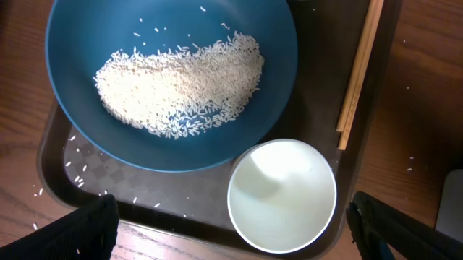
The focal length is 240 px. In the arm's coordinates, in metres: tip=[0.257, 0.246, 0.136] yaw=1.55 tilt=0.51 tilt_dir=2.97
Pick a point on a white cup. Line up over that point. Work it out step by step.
White cup: pixel (282, 186)
Where the gripper would land: (217, 173)
Gap right in the image ≈ 0.066 m
Gap up in the image ≈ -0.013 m
Image right, in the arm's axes = (cos(yaw), sin(yaw)) = (cos(1.55), sin(1.55)) = (0.021, 1.000)
Image up, in the arm's axes = (-sin(yaw), cos(yaw)) = (-1.000, 0.021)
Move = gap right × image right + gap up × image up = 0.066 × (0.021, 1.000) + (-0.013) × (-1.000, 0.021) = (0.014, 0.066) m
Goal = tip + move = (0.257, 0.246) + (0.014, 0.066) = (0.271, 0.312) m
Length of the move = √(0.014² + 0.066²) = 0.067 m
Lined up before moving (within 0.02 m)? 0.067 ≥ 0.02, so no
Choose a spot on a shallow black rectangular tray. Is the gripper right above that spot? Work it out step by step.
Shallow black rectangular tray: pixel (328, 19)
Where the gripper would land: (217, 173)
Gap right in the image ≈ 0.119 m
Gap up in the image ≈ 0.168 m
Image right, in the arm's axes = (cos(yaw), sin(yaw)) = (cos(1.55), sin(1.55)) = (0.021, 1.000)
Image up, in the arm's axes = (-sin(yaw), cos(yaw)) = (-1.000, 0.021)
Move = gap right × image right + gap up × image up = 0.119 × (0.021, 1.000) + 0.168 × (-1.000, 0.021) = (-0.166, 0.123) m
Goal = tip + move = (0.257, 0.246) + (-0.166, 0.123) = (0.091, 0.369) m
Length of the move = √((-0.166)² + 0.123²) = 0.207 m
Lined up (within 0.02 m)? 0.207 ≥ 0.02, so no
